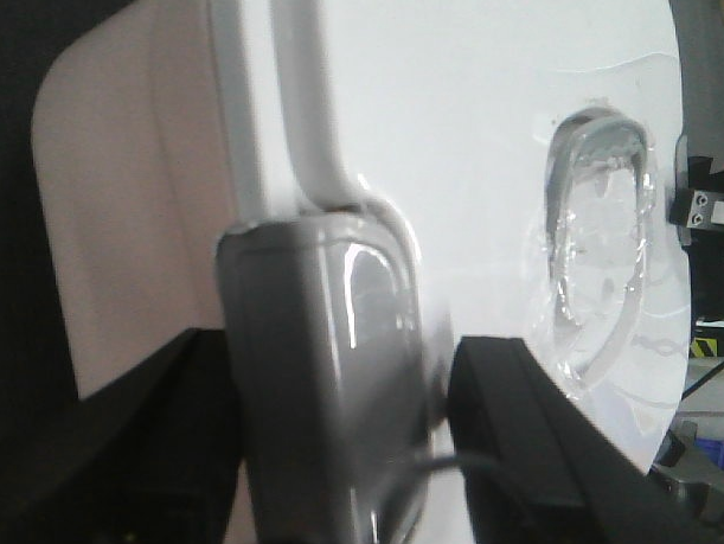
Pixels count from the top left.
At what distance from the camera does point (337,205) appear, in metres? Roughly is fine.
Depth: 0.10m.
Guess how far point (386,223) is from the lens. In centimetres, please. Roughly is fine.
The camera is 11cm from point (386,223).
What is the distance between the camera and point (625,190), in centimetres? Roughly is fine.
It's roughly 24cm from the lens.
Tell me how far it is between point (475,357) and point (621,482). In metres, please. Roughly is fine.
Estimated: 0.03m.
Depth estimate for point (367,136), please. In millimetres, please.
Approximately 104mm.
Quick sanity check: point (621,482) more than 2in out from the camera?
Yep.
